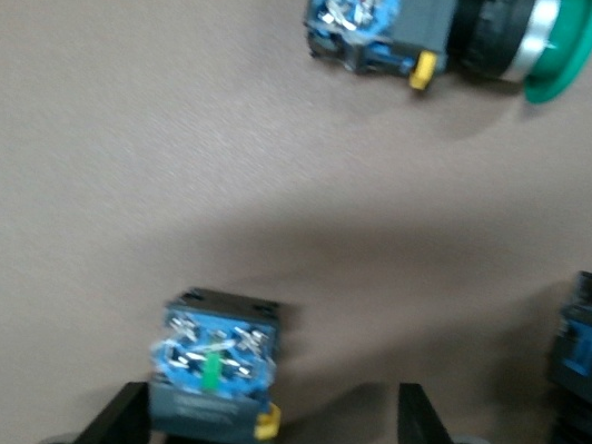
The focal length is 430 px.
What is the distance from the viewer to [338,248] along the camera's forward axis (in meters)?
0.15

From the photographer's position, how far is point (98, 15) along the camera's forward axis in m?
0.15

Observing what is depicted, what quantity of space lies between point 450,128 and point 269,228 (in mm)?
72

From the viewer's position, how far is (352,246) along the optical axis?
0.15 m

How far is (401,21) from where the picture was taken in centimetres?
11.7

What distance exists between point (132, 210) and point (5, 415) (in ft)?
0.30

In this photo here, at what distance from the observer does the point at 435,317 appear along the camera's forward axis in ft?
0.51

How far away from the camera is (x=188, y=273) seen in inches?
6.13

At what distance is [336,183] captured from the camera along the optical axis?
152 mm

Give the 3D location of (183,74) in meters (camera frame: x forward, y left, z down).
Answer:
(0.151, 0.039, -0.051)

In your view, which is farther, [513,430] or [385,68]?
[513,430]

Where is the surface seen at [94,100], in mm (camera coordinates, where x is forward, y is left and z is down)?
(152, 71, -42)

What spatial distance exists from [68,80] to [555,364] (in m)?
0.19

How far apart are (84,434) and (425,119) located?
0.469ft

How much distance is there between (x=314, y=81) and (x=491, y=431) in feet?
0.47

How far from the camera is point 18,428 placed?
0.529ft

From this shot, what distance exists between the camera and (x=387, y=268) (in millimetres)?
154

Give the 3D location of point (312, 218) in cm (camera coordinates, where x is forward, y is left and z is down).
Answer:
(15.3, -0.6, -0.1)

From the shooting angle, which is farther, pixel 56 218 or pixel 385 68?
pixel 56 218

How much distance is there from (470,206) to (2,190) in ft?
0.55
